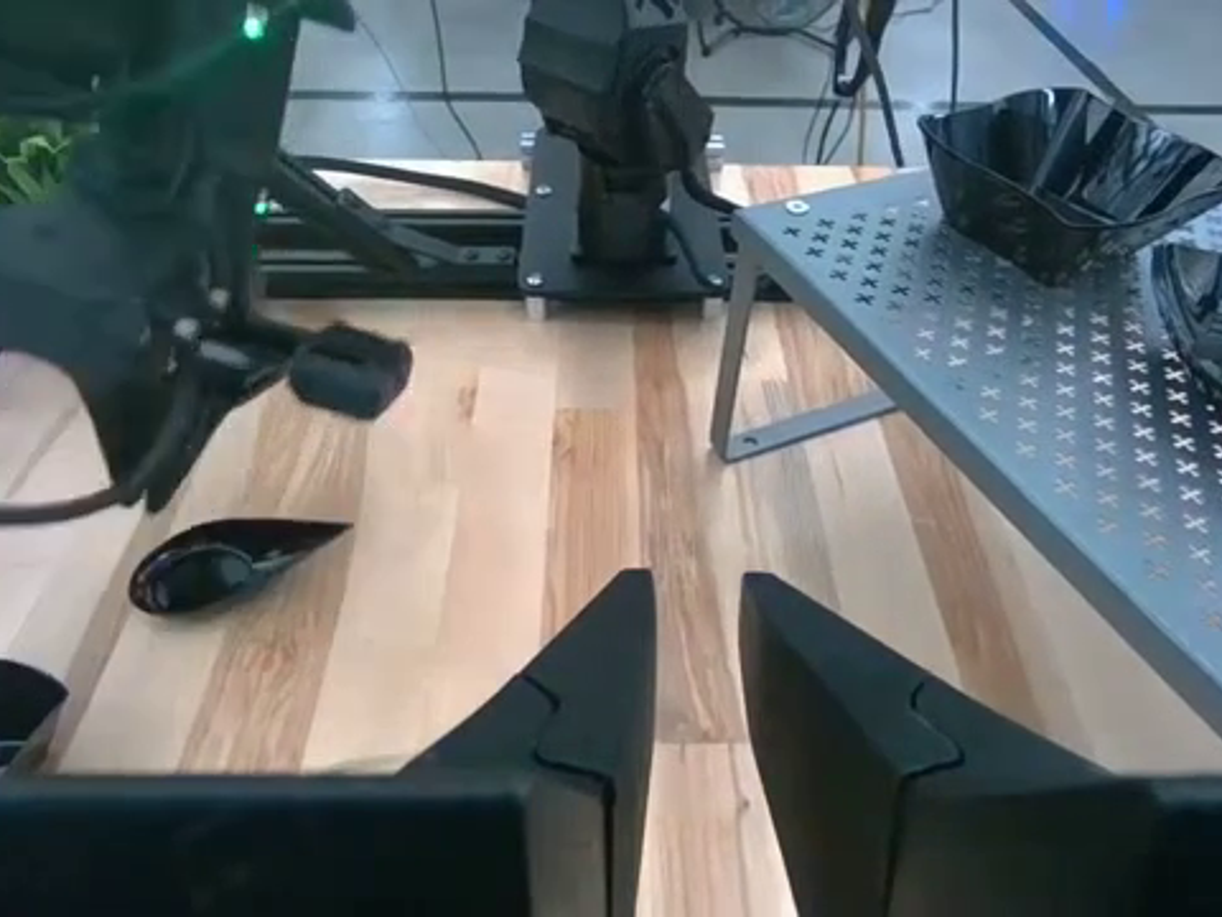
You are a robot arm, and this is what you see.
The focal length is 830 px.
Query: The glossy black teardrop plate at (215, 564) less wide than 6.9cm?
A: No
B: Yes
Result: B
